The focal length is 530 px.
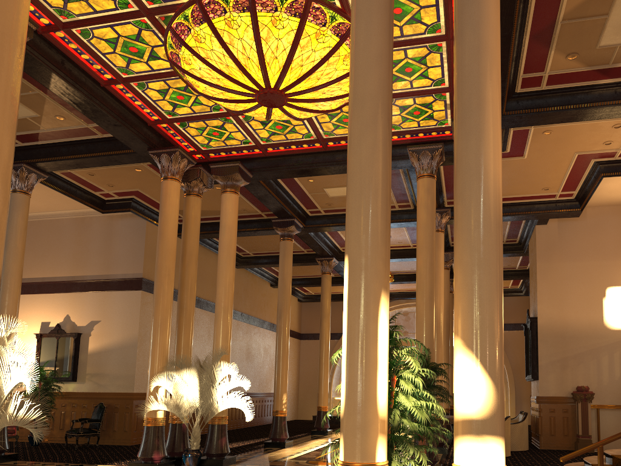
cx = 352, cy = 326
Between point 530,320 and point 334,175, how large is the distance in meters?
6.44

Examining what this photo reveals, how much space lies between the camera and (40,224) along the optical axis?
1483 cm

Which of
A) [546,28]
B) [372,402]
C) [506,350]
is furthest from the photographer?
[506,350]

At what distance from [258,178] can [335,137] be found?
2.13 metres

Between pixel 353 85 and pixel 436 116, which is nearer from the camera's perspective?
pixel 353 85

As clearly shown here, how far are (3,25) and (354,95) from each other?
3717mm

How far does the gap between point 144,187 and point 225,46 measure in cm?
676

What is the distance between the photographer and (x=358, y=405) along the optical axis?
148 inches

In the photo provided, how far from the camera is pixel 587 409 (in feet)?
42.6

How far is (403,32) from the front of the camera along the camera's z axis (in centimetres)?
705

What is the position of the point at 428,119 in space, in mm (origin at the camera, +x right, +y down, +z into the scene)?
(1296, -3650, 9295)

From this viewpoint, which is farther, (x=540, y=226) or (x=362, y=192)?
(x=540, y=226)

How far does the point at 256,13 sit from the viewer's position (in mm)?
6369

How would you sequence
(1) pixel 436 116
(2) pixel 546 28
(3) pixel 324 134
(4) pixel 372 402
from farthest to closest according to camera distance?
(3) pixel 324 134
(1) pixel 436 116
(2) pixel 546 28
(4) pixel 372 402

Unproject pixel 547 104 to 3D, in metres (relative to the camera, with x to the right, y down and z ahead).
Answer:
(3.08, -3.56, 8.46)

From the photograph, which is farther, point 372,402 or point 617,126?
point 617,126

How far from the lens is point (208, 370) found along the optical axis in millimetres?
10006

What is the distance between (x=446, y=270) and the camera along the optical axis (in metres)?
16.9

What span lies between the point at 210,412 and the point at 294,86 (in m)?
5.71

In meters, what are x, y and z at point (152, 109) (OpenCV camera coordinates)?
(-3.44, -3.69, 8.95)

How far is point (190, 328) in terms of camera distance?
10449 mm

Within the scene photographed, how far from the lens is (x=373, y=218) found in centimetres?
392

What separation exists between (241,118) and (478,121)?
21.6 feet
